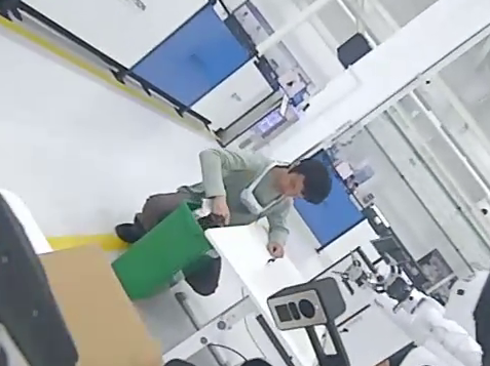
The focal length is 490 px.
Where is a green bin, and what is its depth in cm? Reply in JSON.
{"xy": [146, 270], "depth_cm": 221.3}
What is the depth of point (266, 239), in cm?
221.6
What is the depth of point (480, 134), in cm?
645.7
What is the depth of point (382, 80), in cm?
521.6
